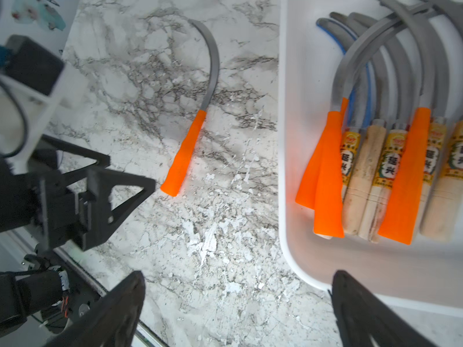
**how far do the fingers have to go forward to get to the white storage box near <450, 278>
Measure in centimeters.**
Around 7.7 cm to go.

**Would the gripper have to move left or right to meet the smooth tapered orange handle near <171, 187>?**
That's left.

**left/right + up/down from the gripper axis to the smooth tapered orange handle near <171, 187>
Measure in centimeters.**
It's 10.5 cm left and 7.8 cm down.

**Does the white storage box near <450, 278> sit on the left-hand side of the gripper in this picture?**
nope

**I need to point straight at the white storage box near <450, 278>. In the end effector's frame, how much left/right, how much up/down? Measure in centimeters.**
Move 23.1 cm right and 10.0 cm down.

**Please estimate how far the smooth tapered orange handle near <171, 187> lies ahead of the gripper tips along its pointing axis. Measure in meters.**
About 0.217 m.

